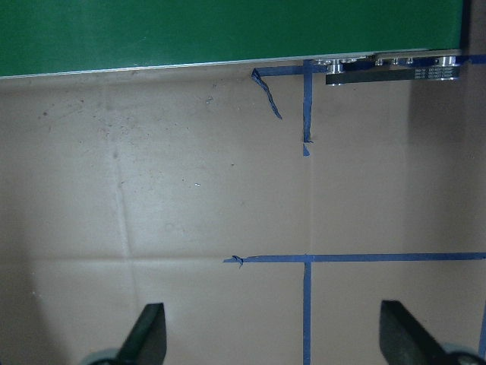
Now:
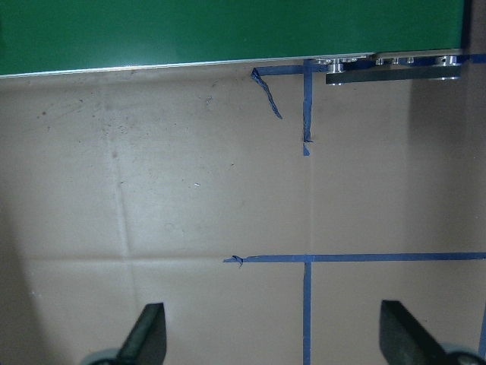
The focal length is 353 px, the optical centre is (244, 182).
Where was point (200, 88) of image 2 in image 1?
[200, 89]
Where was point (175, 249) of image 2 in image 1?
[175, 249]
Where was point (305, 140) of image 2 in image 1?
[305, 140]
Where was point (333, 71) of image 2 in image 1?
[333, 72]
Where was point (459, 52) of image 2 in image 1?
[458, 52]
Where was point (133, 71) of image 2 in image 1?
[133, 72]
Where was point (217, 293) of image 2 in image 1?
[217, 293]
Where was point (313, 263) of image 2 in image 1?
[313, 263]
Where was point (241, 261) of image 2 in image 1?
[241, 261]
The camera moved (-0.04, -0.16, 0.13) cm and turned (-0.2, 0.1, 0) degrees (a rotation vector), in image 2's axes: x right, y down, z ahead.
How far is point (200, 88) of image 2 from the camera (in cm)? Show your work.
Match in image 1: (200, 89)
Lens distortion: small
Without the rotation = (200, 89) rotated by (0.2, -0.1, 0) degrees = (199, 88)
Shift in x = 199 - 200 = -1 px, too small to triangulate
Depth ≈ 42.4 cm
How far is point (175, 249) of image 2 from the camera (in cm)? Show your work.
Match in image 1: (175, 249)
Lens distortion: small
Without the rotation = (175, 249) rotated by (0.2, -0.1, 0) degrees = (174, 248)
Shift in x = 174 - 175 = -1 px, too small to triangulate
Depth ≈ 48.1 cm
